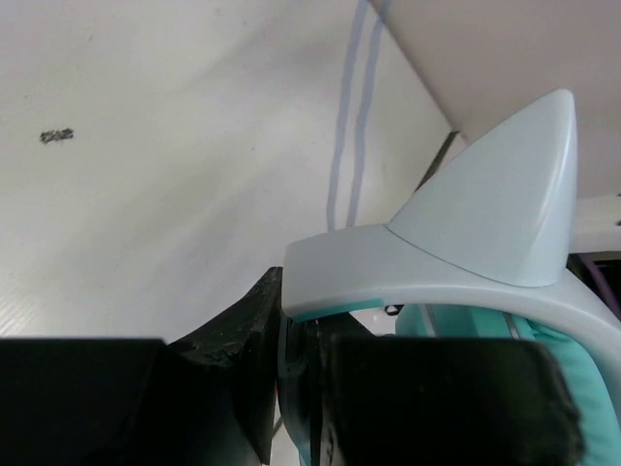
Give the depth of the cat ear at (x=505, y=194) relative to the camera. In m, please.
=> roughly 0.090 meters
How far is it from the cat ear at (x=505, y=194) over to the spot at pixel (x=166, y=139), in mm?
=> roughly 408 millimeters
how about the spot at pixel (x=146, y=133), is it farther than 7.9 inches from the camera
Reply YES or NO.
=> YES
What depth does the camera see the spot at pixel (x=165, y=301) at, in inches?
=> roughly 15.9 inches
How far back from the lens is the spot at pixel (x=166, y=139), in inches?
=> roughly 16.8 inches
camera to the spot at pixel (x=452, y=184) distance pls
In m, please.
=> roughly 0.098 meters
